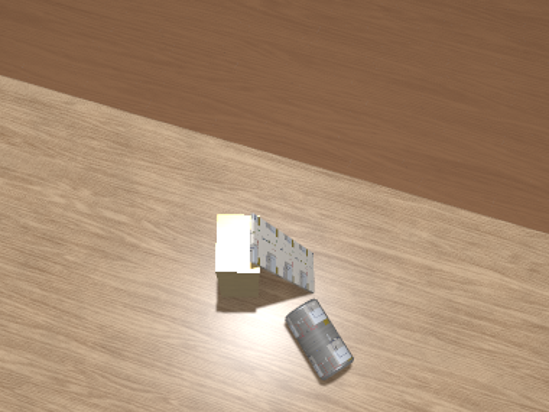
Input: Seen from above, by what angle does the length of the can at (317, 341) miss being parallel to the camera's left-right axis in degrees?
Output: 58
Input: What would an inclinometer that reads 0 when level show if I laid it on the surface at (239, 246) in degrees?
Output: 0
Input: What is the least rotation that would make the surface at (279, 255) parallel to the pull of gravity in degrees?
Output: 25
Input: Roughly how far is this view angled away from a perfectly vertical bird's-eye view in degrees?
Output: 19
